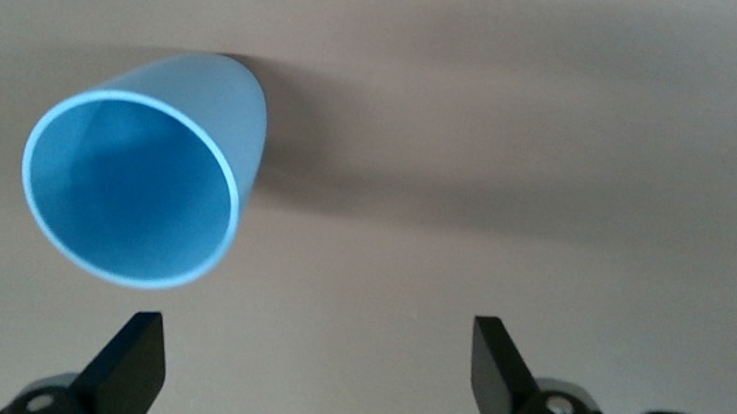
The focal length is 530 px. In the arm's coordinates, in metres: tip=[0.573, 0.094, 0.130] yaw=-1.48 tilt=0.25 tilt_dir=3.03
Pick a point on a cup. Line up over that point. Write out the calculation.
Cup: pixel (151, 174)
Where the gripper would land: (348, 154)
Offset right in the image ~ -0.093 m
Offset up in the image ~ 0.005 m (measured in the arm's xy plane; from this camera angle, the point appears below the landing spot)
Image right, in the arm's axes = (cos(yaw), sin(yaw)) = (cos(-1.48), sin(-1.48)) = (0.091, -0.996)
Image up, in the arm's axes = (-sin(yaw), cos(yaw)) = (0.996, 0.091)
Move = offset right * image right + offset up * image up = -0.093 * (0.091, -0.996) + 0.005 * (0.996, 0.091) = (-0.003, 0.093) m
Target = tip + move = (0.573, 0.094) + (-0.003, 0.093) = (0.570, 0.187) m
Length of the move = sqrt((-0.003)**2 + 0.093**2) = 0.093 m
Lined up already (within 0.02 m)? 0.093 >= 0.02, so no
